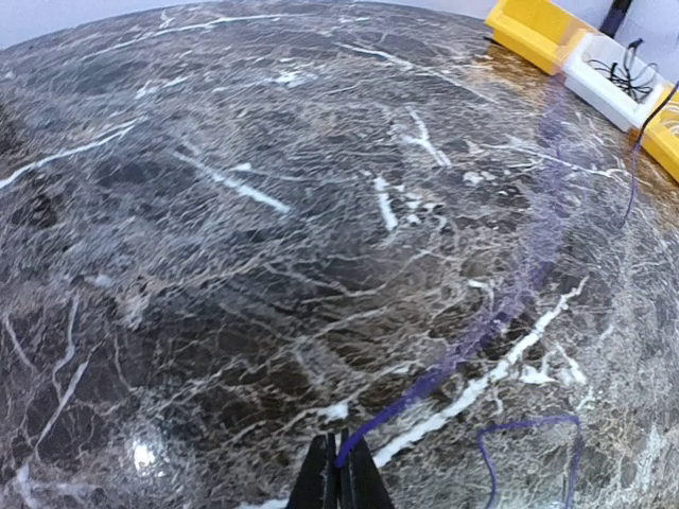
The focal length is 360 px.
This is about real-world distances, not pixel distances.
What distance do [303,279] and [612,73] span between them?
52.0 centimetres

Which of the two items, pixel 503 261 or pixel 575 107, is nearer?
pixel 503 261

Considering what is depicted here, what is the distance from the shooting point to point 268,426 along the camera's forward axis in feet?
0.412

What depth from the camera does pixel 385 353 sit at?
0.149 m

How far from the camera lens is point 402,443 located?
12.7cm

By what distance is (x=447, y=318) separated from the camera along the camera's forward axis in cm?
16.1

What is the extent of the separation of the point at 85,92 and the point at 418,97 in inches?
10.96

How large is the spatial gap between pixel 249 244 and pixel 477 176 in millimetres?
154

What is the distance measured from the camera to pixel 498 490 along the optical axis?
0.385 ft

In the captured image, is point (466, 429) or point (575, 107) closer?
point (466, 429)

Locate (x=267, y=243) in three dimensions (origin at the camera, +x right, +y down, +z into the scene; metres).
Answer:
(-0.030, -0.006, 0.172)

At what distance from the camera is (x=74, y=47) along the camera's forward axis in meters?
0.286

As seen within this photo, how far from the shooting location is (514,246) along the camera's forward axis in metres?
0.193

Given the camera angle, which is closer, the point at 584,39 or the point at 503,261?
the point at 503,261

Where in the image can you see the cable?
(499, 308)

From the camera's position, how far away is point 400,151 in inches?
8.91

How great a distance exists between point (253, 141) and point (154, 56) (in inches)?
6.70

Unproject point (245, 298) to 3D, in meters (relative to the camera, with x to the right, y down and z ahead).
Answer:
(-0.037, 0.018, 0.155)
